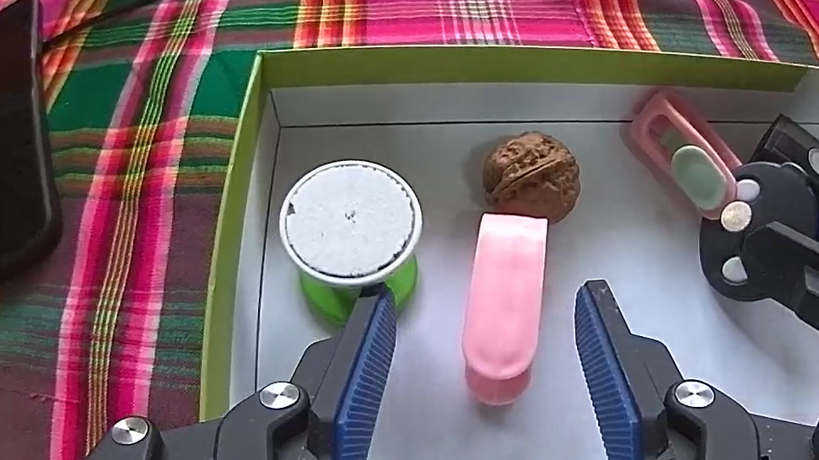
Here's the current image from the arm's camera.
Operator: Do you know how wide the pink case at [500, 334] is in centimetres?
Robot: 1.8 centimeters
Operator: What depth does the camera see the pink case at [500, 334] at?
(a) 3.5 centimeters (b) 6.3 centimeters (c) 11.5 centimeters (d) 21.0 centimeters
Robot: c
